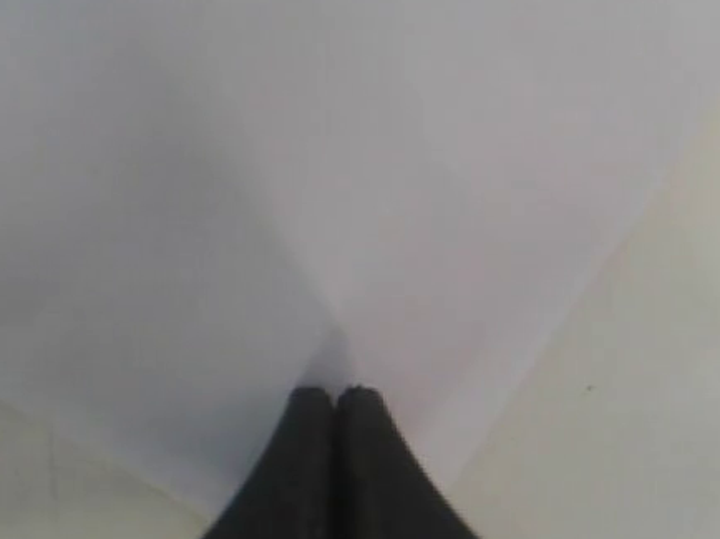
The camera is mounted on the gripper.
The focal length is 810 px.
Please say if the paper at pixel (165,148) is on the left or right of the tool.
left

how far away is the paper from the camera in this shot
10.4 centimetres

